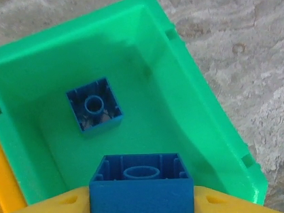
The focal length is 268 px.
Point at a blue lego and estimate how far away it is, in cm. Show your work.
Location: (141, 199)
Edges: (90, 211), (193, 208)
Span in the image = √((193 − 90)² + (211 − 208)²) = 103 px
Actual span ≈ 3.0 cm
Distance from the camera = focal length × actual span ÷ span in the image = 268 × 3.0 ÷ 103 = 7.8 cm
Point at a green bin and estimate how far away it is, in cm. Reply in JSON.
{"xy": [215, 142], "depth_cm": 16.6}
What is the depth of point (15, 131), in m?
0.141
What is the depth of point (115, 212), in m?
0.076
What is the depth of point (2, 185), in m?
0.136
